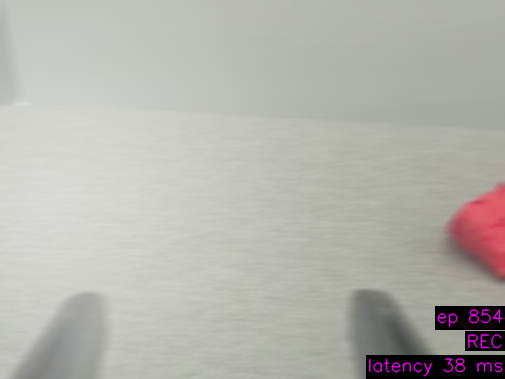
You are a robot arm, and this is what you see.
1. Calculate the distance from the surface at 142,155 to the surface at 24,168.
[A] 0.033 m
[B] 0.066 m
B
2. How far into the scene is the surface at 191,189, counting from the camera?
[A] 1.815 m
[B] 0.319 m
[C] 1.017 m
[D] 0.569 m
B
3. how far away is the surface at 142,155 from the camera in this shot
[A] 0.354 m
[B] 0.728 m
A
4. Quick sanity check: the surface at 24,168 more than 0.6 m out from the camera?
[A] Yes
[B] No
B
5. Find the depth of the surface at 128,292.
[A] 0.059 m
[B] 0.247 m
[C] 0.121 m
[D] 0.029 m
B
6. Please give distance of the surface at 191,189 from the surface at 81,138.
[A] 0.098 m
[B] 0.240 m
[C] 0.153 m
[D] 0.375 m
A
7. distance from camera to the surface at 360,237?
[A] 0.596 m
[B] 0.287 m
B
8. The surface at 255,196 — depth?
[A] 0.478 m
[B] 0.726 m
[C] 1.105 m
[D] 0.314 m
D
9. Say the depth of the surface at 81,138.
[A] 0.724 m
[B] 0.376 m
B
